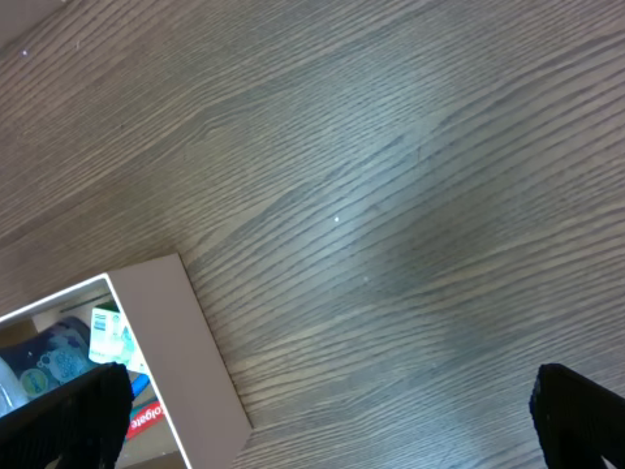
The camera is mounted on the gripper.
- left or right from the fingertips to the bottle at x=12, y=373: left
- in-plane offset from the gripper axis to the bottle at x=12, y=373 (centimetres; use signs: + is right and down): [-25.2, 17.0]
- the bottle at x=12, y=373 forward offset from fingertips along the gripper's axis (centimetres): 18.4
